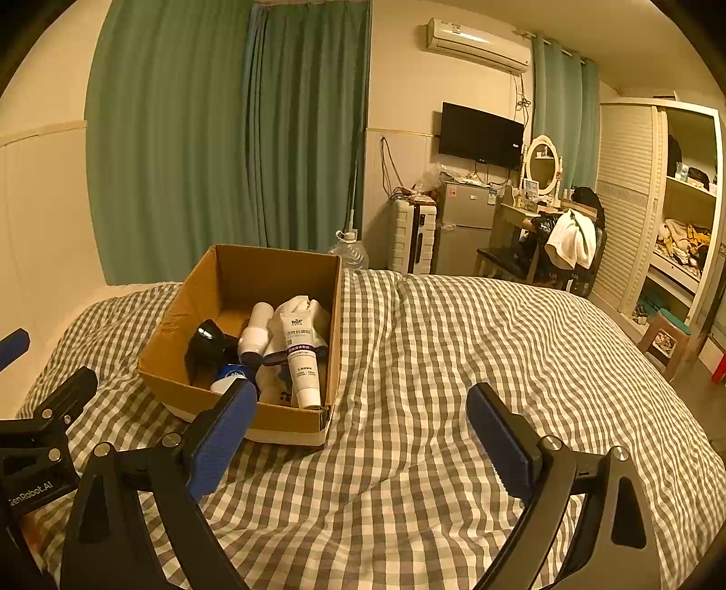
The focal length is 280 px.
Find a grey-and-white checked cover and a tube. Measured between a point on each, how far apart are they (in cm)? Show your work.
Grey-and-white checked cover: pixel (402, 503), depth: about 20.5 cm
Tube: pixel (296, 324), depth: about 27.8 cm
Gap in the image plane: about 18.9 cm
Depth gap = 27.8 - 20.5 = 7.3 cm
Distance = sqrt(gap in the image plane^2 + depth gap^2) = sqrt(18.9^2 + 7.3^2) = 20.3 cm
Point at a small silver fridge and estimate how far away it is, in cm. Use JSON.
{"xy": [465, 216], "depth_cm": 178.4}
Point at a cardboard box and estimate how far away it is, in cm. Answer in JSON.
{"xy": [233, 277], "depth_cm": 38.0}
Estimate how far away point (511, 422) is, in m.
0.08
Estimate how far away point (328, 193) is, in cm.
212.7
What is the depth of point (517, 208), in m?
1.86
